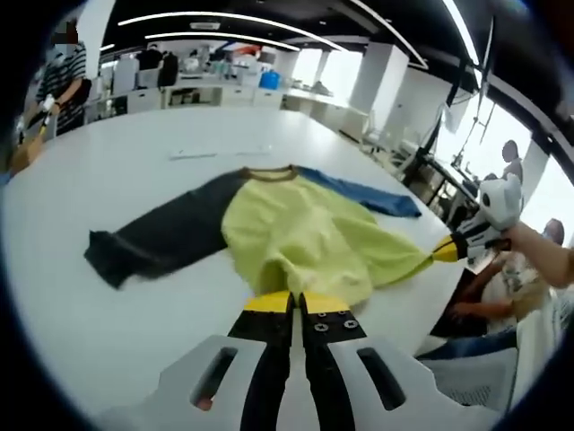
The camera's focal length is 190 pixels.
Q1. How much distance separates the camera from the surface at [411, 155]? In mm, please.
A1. 1803 millimeters

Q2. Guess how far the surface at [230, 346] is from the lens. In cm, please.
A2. 5.5 centimeters

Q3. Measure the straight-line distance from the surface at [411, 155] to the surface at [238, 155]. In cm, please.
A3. 203.9 centimeters

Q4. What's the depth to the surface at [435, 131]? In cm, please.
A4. 61.9 centimeters

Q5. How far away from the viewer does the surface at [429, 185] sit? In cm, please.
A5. 201.3 centimeters

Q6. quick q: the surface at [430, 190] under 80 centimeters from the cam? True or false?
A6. False

